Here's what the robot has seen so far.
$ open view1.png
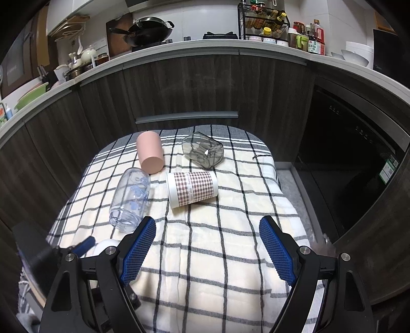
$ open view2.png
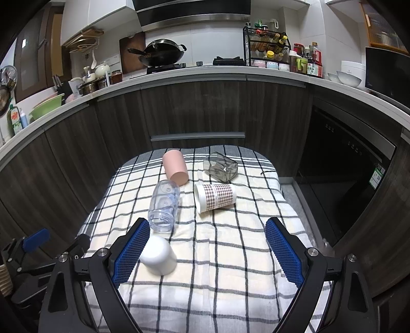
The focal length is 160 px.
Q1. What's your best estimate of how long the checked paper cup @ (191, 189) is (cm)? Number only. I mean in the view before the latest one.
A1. 9.0

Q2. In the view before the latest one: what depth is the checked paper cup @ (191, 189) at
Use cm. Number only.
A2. 27.7

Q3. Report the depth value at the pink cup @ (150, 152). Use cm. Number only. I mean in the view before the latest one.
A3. 36.1

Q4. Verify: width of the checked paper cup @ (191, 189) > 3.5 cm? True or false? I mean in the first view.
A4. True

